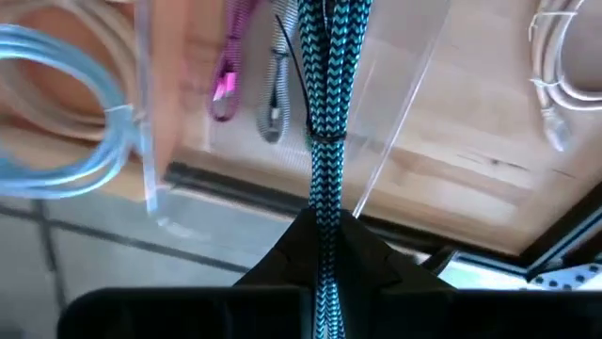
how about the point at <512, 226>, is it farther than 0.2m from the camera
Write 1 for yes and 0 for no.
1
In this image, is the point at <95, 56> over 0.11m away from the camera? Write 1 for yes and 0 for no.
1
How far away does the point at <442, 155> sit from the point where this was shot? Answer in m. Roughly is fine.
Around 0.32m
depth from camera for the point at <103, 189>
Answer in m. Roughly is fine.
Around 0.29m
